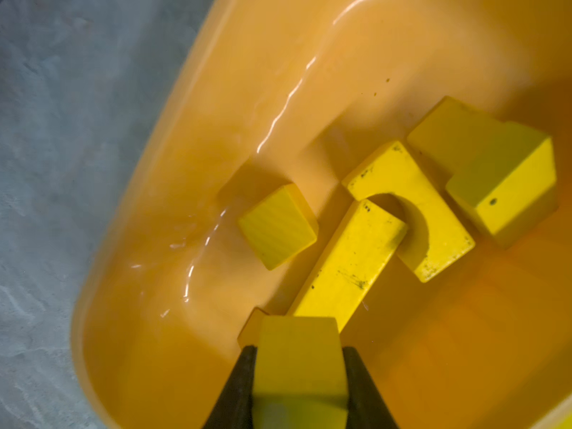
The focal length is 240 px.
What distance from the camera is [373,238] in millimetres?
121

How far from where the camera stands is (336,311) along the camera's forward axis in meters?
0.131

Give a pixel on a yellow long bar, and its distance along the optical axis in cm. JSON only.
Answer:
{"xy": [351, 267], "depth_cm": 12.6}

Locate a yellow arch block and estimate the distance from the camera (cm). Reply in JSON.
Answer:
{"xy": [436, 223], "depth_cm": 10.9}

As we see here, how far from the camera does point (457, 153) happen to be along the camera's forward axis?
10.5cm

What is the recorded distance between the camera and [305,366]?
65mm

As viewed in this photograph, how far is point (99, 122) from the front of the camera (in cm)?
15.9

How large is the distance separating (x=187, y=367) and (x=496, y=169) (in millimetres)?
184

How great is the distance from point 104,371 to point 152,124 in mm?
126

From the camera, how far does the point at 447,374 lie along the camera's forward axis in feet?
0.379

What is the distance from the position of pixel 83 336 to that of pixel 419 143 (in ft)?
0.570

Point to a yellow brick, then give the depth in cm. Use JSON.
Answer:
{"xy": [506, 188], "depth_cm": 9.3}

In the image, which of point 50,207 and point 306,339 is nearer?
point 306,339

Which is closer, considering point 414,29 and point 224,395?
point 224,395

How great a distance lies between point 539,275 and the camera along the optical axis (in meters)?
0.101

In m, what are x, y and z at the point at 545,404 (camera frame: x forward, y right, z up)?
(0.082, 0.095, -0.065)

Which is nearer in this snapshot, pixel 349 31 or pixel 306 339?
pixel 306 339

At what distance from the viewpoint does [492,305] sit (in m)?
0.113

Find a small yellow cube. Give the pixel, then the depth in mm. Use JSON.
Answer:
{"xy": [278, 226], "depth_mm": 118}

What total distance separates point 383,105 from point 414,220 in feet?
0.190

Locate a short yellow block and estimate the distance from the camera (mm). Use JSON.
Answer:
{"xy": [297, 334], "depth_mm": 74}

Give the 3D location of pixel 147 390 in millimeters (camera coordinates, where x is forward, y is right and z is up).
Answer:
(126, -71, -85)
